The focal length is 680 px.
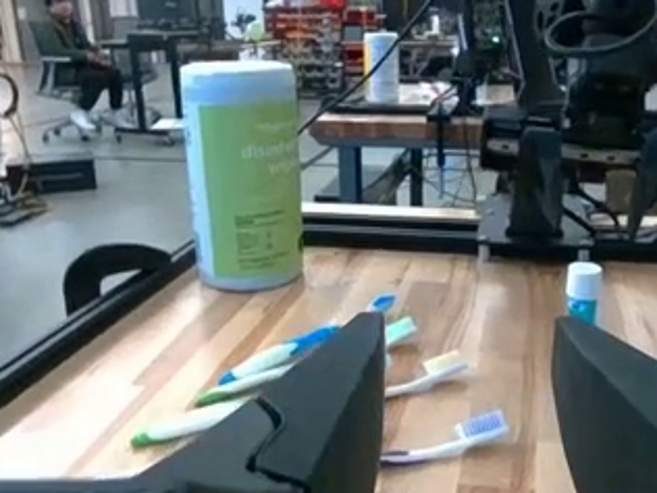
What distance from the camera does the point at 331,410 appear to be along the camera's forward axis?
73 millimetres

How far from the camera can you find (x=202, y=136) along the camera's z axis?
68.0cm

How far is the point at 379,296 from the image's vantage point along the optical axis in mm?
718

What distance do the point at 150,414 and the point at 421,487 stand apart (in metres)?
0.228

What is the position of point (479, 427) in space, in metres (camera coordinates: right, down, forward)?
(0.111, 0.132, 0.484)

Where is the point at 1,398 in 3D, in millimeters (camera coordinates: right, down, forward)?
(-263, 123, 579)

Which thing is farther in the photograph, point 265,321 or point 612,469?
point 265,321

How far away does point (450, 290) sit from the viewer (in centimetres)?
71.9

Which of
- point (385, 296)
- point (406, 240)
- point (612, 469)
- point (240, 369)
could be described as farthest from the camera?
point (406, 240)

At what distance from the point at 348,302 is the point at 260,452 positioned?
0.642 meters

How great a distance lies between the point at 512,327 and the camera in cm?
63.0

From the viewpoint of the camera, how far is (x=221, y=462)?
0.064 metres

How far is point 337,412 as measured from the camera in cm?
7.2

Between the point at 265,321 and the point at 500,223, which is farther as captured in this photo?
the point at 500,223

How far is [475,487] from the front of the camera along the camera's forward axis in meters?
0.434

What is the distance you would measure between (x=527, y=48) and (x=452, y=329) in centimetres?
31.9

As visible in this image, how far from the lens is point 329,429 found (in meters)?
0.069

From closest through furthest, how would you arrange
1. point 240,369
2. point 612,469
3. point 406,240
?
point 612,469, point 240,369, point 406,240

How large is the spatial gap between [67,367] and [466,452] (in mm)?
366

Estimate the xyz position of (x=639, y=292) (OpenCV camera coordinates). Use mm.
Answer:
(327, 48, 676)

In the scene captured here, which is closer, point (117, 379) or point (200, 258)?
point (117, 379)

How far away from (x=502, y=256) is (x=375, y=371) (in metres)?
0.737

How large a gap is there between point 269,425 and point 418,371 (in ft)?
1.689
